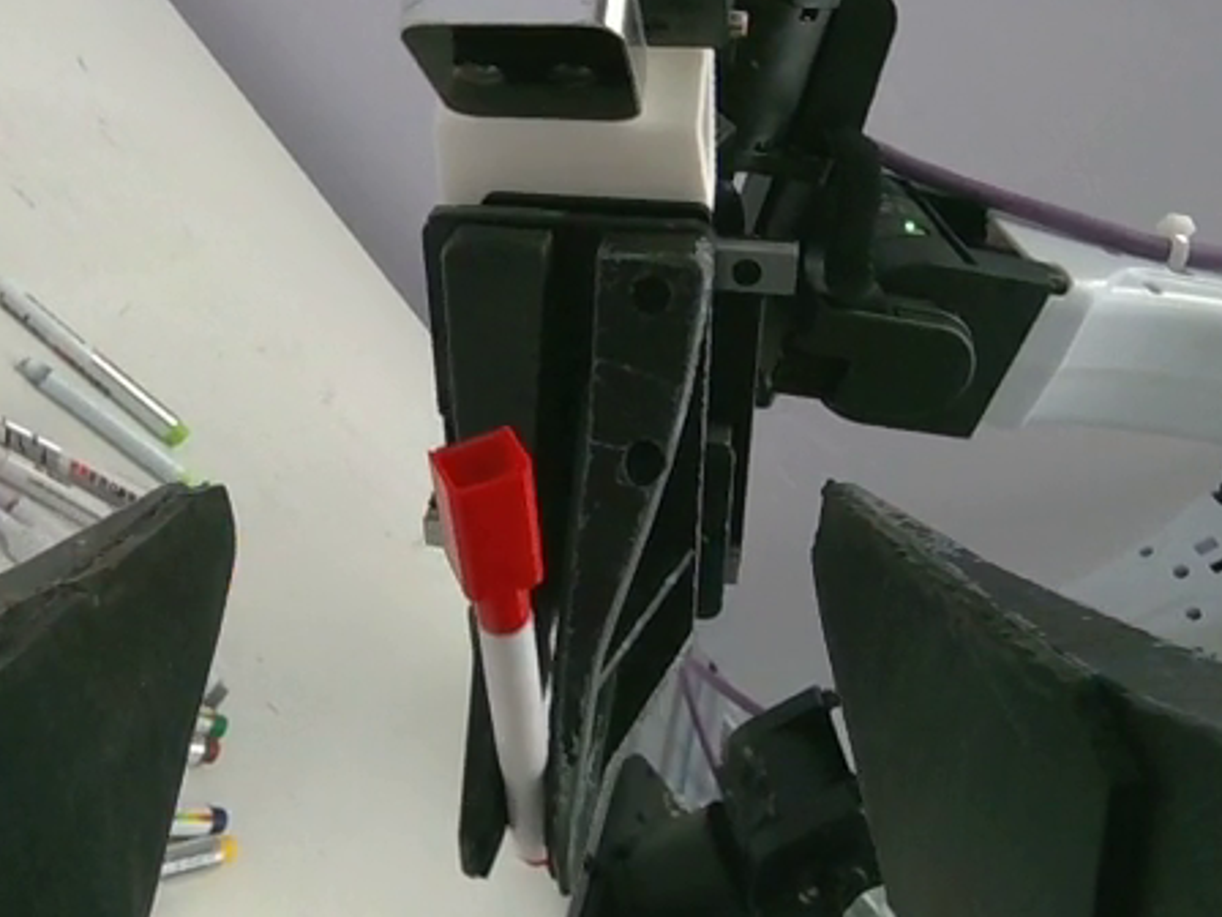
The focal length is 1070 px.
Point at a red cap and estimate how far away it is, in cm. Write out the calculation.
Position in the image: (481, 476)
Edge pixels: (446, 541), (537, 524)
Apparent span = sqrt((537 - 446)^2 + (541 - 524)^2) = 93 px
Physical span ≈ 1.4 cm
Depth = focal length * physical span / apparent span = 1070 * 1.4 / 93 = 16.1 cm
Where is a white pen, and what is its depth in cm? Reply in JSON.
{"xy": [4, 432], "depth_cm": 38.5}
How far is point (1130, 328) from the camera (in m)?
0.318
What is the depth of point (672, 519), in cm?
23.4
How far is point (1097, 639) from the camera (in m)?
0.089
